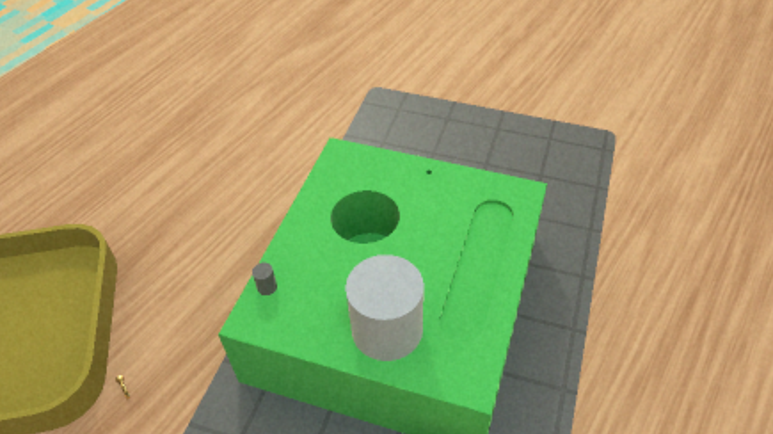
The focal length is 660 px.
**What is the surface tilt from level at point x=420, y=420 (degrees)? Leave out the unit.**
90

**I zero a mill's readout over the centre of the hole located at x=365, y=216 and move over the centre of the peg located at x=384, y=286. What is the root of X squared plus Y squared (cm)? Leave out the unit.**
10.1

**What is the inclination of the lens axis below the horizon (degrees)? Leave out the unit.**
50

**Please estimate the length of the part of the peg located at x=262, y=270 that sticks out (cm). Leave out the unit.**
2.0

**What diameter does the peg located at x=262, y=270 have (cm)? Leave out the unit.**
1.4

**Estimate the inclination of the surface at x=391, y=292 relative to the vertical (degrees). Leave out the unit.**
90

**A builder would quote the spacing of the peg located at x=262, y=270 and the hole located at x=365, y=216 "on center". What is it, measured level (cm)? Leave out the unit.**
9.3

